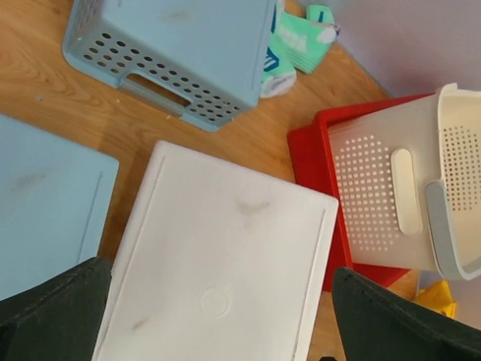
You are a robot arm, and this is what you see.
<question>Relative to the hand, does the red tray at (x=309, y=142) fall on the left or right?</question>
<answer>Right.</answer>
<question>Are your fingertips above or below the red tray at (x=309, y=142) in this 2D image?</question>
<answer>Below.</answer>
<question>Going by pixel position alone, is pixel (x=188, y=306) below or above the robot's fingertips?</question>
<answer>Below.</answer>
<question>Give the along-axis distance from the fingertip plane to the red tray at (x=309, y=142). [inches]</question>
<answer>14.3 in.</answer>
